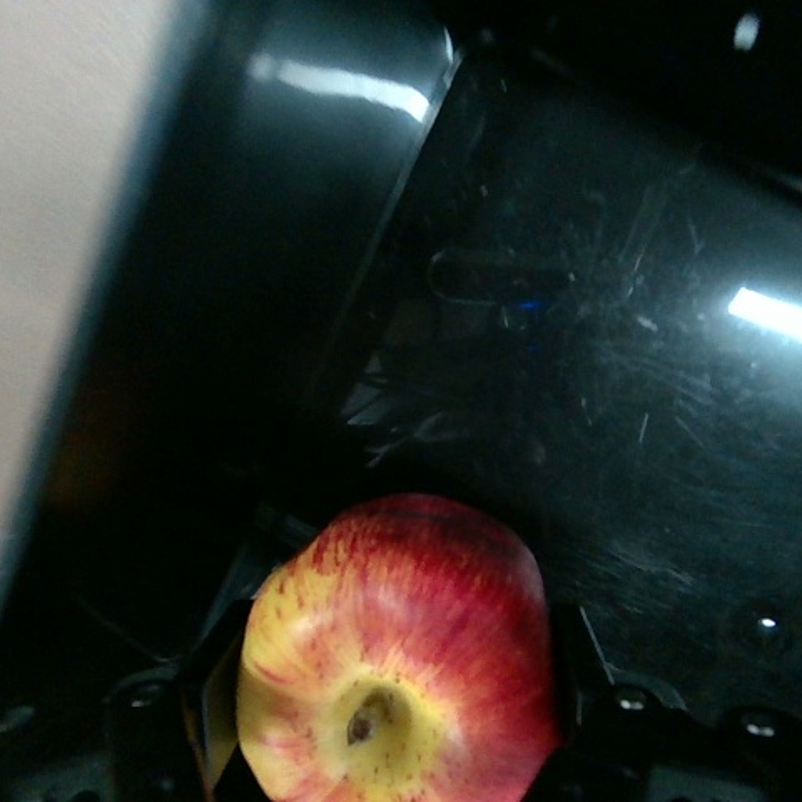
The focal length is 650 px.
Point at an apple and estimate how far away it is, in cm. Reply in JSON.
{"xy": [395, 684], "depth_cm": 12.5}
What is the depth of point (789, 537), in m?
0.178
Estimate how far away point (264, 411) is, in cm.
17.6
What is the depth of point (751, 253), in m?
0.165
